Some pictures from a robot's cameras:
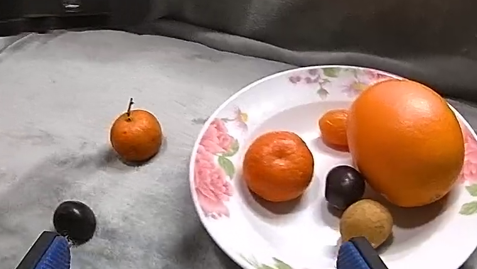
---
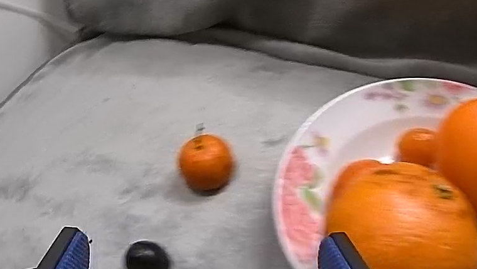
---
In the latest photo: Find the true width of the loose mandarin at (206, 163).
0.039 m

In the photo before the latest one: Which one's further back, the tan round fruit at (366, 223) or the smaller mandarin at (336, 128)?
The smaller mandarin sits farther back.

